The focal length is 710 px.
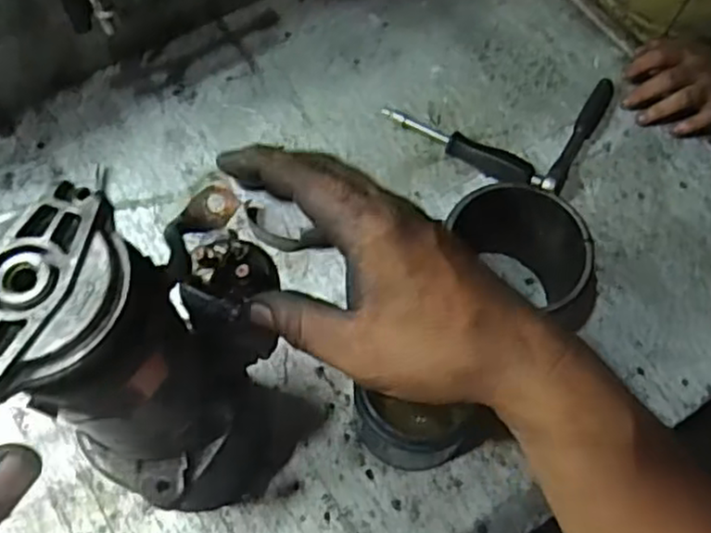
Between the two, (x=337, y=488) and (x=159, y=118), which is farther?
(x=159, y=118)

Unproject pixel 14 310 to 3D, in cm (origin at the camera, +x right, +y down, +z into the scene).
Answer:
(-12.5, 1.6, 26.0)

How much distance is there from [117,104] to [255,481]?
394mm

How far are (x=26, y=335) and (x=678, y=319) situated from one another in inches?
20.59

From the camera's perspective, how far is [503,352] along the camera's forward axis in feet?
0.982

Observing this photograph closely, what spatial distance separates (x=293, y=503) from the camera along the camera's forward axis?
539 millimetres

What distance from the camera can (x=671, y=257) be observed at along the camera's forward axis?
0.620 metres

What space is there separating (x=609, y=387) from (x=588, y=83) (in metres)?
0.467

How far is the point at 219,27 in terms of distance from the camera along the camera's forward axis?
73.5cm

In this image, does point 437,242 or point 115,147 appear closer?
point 437,242

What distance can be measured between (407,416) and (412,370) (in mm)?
237

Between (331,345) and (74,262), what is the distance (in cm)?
11.1

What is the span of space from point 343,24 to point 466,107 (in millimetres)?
161

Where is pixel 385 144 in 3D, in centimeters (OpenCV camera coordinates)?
(2.8, -11.6, 67.3)

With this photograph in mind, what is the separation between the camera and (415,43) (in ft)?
2.373

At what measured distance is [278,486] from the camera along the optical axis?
54.2 cm

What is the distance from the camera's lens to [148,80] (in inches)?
27.95

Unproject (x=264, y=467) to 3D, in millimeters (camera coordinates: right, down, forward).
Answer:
(-70, 155, 543)

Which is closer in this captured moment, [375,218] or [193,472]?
[375,218]

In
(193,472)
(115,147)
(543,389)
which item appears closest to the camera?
(543,389)

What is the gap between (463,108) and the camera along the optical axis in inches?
27.18

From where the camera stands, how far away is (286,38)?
732mm

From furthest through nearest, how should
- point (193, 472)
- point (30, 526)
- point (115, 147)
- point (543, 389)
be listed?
1. point (115, 147)
2. point (30, 526)
3. point (193, 472)
4. point (543, 389)
